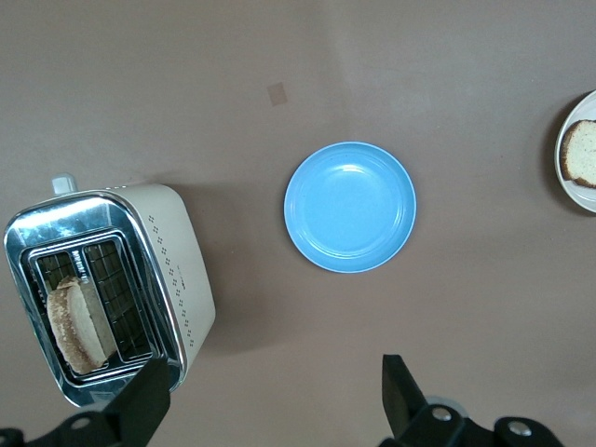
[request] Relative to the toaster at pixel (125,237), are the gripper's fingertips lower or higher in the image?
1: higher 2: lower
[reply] 2: lower
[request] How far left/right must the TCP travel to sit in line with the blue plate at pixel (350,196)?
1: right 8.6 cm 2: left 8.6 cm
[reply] 1: right 8.6 cm
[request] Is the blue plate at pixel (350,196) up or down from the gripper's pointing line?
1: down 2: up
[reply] 2: up
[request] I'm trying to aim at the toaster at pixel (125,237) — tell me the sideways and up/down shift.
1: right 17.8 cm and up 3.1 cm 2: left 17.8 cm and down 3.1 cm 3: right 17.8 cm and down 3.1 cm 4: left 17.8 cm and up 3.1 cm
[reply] 4: left 17.8 cm and up 3.1 cm
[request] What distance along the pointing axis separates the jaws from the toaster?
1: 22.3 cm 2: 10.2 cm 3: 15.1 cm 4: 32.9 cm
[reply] 1: 22.3 cm
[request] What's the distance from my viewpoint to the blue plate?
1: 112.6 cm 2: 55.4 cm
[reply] 2: 55.4 cm
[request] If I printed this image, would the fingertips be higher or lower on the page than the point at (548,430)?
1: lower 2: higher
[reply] 2: higher
